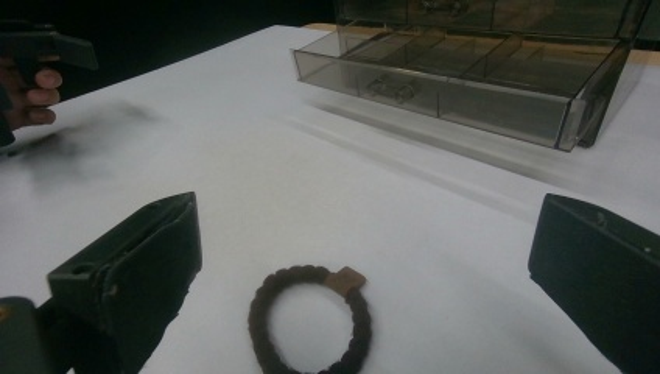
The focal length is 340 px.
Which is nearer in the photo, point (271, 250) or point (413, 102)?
point (271, 250)

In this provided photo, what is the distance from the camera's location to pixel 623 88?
0.763ft

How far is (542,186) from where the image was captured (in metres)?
0.209

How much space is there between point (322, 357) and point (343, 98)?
0.262 meters

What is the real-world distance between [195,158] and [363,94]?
15.7 centimetres

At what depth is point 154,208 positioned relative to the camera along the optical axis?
3.05 inches

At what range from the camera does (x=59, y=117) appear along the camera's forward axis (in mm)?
433

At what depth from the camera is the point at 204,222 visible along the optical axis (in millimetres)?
230

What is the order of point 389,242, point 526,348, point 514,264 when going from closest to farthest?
point 526,348
point 514,264
point 389,242

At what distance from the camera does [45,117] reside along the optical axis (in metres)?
0.344

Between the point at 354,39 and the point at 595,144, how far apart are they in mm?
218

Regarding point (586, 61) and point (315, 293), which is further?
point (586, 61)

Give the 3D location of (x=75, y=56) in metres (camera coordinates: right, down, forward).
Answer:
(-0.241, -0.123, 0.319)

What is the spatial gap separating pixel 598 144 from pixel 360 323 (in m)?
0.210

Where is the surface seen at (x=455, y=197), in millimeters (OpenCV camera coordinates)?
(79, 7, 213)

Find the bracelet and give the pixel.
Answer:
(312, 320)

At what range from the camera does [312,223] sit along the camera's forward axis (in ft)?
0.699

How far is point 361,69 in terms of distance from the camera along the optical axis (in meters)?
0.252
